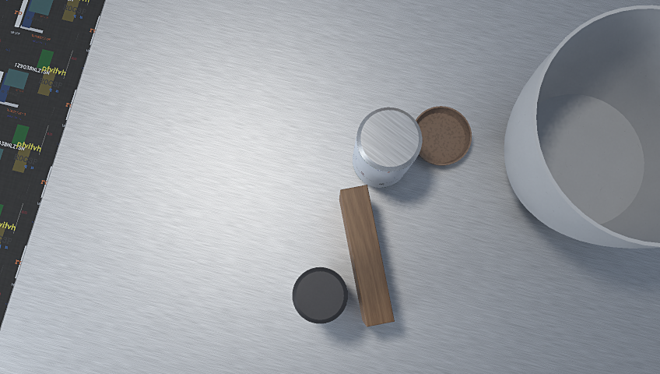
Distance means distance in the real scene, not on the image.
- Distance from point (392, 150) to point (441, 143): 141 mm
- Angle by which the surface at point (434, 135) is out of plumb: 90 degrees
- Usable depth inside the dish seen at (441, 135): 13 mm
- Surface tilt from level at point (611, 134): 0 degrees
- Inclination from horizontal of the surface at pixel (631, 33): 87 degrees
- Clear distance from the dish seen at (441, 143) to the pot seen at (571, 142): 38 mm
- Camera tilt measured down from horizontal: 82 degrees
